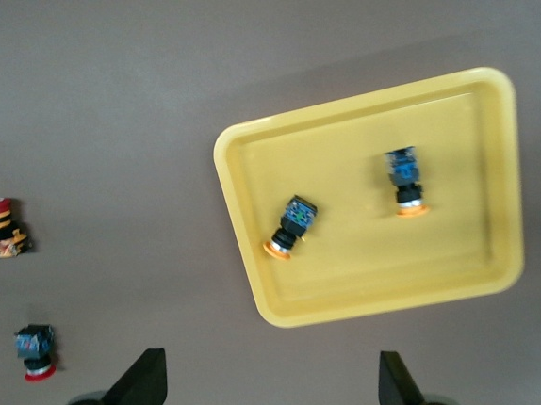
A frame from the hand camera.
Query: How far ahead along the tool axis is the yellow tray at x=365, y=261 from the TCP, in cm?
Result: Still 31.1 cm.
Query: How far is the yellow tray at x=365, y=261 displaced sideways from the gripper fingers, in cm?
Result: Probably 9.7 cm to the right.
